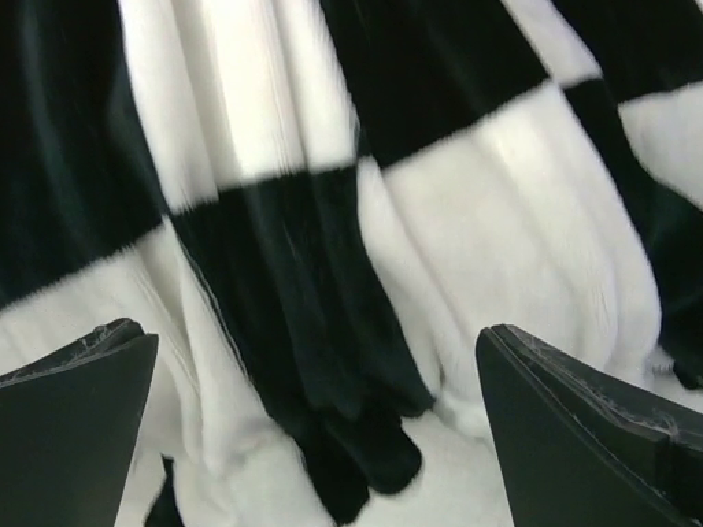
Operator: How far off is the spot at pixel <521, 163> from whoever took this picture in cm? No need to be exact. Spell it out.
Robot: Twenty centimetres
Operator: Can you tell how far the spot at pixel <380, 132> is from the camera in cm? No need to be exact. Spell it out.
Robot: Nineteen centimetres
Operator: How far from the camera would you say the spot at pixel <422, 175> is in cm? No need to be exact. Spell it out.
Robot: Twenty centimetres
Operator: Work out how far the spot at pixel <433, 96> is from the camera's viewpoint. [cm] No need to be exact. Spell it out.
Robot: Twenty centimetres
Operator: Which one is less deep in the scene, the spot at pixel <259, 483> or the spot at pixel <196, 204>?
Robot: The spot at pixel <196, 204>
